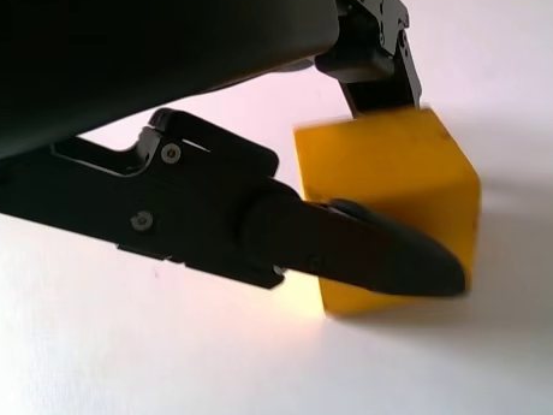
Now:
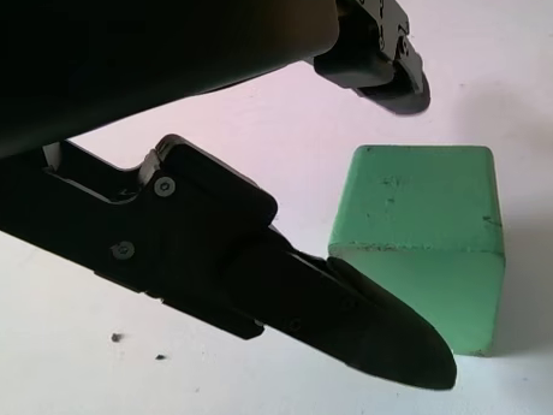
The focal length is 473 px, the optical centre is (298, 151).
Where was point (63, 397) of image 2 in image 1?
out of view
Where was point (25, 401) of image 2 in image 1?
out of view
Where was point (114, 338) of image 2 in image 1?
out of view
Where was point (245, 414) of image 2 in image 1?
out of view
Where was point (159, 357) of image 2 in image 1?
out of view
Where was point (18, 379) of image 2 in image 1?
out of view
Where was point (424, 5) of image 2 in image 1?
out of view
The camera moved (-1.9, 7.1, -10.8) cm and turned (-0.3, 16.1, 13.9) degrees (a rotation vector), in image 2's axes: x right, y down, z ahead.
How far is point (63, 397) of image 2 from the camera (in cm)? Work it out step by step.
Same point in image 1: out of view, so can't triangulate
Estimated depth ≈ 16.6 cm
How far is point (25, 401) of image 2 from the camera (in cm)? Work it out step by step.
Same point in image 1: out of view, so can't triangulate
Estimated depth ≈ 16.7 cm
